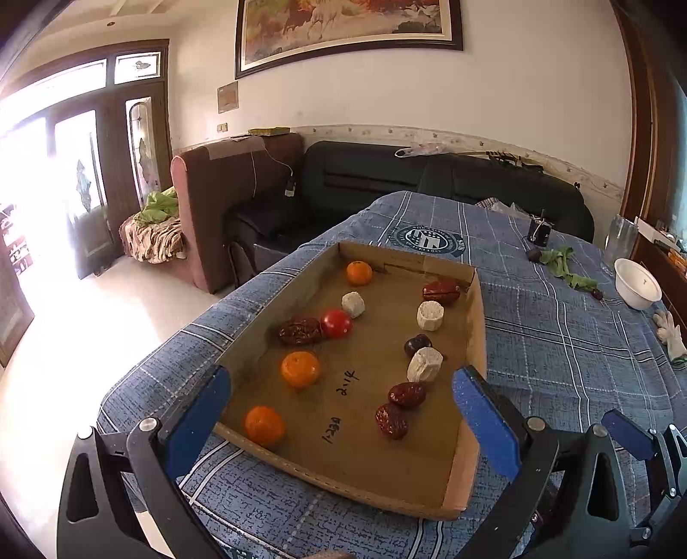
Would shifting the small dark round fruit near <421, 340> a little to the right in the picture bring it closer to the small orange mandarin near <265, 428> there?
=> No
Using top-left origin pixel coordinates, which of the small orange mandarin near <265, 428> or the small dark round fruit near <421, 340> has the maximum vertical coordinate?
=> The small orange mandarin
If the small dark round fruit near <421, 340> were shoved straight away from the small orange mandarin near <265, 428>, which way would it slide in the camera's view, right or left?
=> Right
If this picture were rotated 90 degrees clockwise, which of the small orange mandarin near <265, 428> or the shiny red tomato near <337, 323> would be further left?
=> The small orange mandarin
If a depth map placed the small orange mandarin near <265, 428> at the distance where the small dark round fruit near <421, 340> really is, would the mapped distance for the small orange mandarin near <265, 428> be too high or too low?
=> Too high
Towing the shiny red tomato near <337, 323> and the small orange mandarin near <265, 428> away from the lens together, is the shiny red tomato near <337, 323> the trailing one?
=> No
